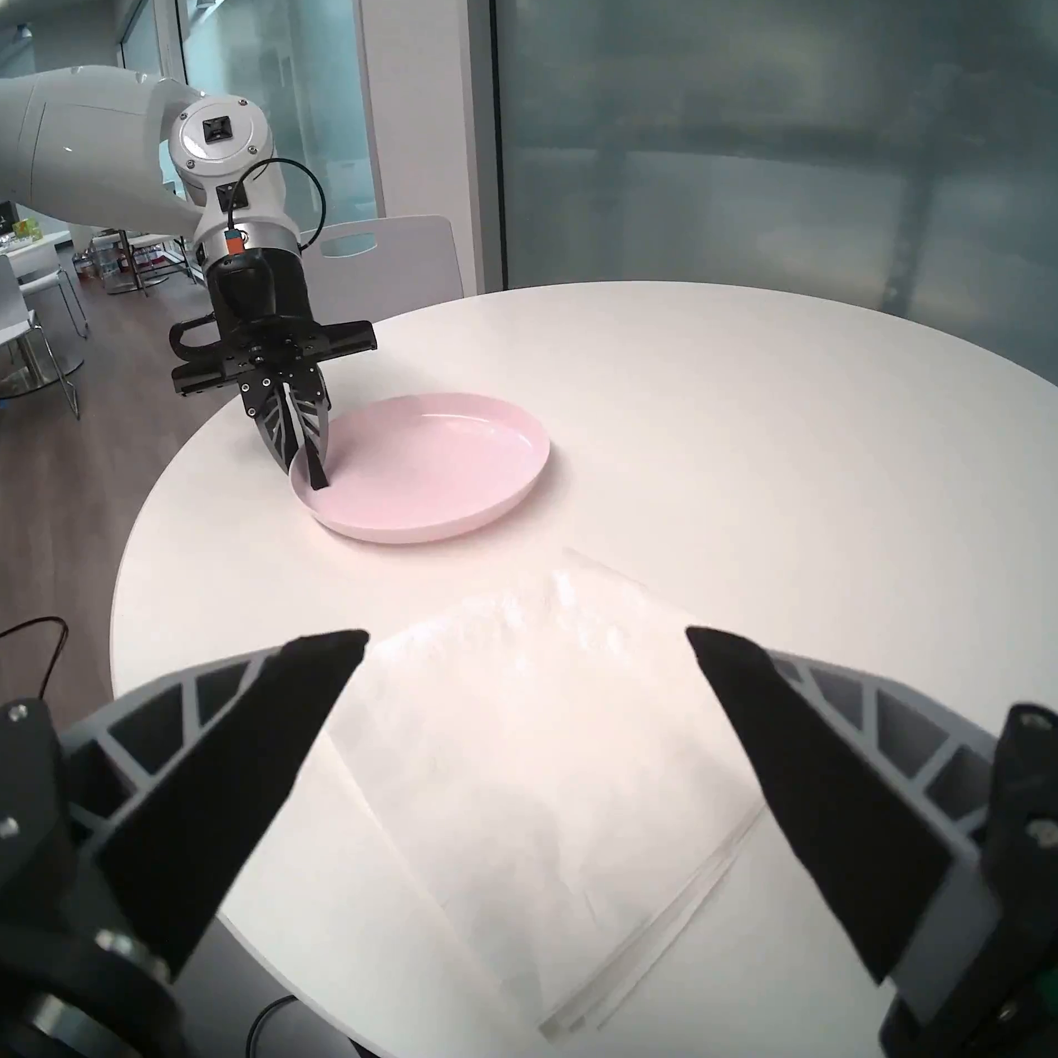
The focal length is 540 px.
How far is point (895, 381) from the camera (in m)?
0.51
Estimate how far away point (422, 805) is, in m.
0.20
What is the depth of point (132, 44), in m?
3.66
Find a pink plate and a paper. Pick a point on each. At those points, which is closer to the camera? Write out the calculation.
Pink plate: at (427, 467), depth ≈ 40.8 cm
Paper: at (541, 747), depth ≈ 22.3 cm
Depths: 22.3 < 40.8
Closer: paper
